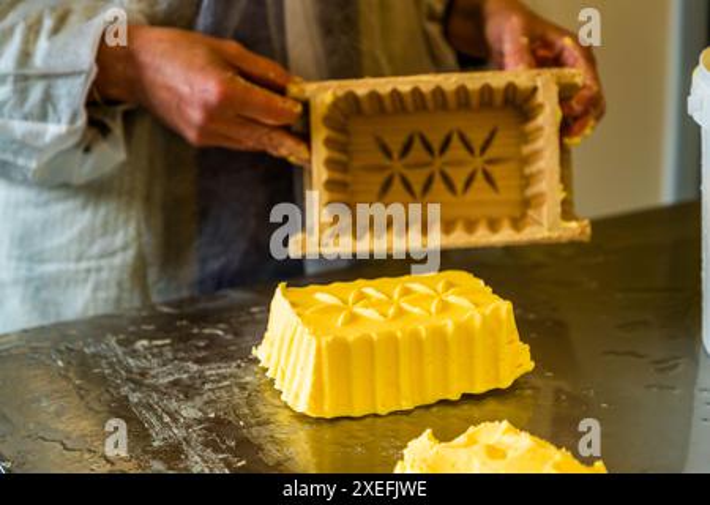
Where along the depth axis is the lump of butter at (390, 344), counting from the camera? Approximately 874 millimetres.
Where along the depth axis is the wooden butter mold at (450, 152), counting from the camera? Approximately 1065 millimetres.
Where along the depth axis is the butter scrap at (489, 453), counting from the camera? Approximately 781 millimetres.
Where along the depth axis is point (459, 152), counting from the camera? Approximately 1065 millimetres.
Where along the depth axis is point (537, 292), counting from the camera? Approximately 1062 millimetres.
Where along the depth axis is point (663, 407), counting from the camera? Approximately 869 millimetres.
